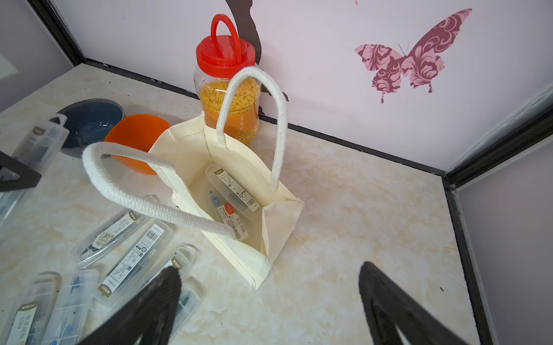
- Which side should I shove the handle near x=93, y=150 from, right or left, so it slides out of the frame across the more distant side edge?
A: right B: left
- B
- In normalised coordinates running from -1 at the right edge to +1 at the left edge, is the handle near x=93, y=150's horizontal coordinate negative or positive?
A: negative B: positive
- B
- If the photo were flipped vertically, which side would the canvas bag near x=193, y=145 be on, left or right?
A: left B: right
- A
